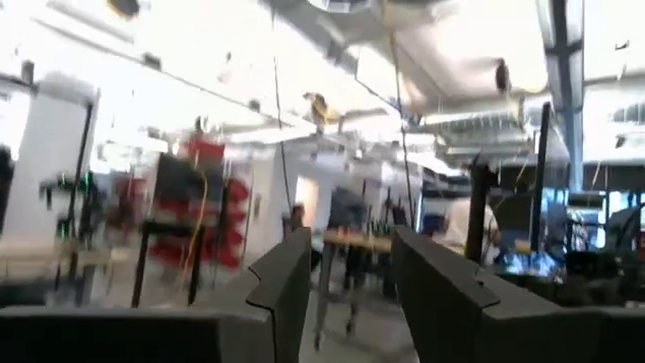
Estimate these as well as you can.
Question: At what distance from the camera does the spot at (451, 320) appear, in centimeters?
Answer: 6.8 cm

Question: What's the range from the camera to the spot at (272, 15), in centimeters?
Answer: 289.6 cm

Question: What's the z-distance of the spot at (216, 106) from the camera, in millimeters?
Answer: 3887 mm

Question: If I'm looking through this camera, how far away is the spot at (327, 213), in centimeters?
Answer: 461.2 cm

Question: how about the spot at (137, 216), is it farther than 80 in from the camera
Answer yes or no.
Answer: yes

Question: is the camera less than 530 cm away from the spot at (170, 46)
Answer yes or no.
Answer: yes

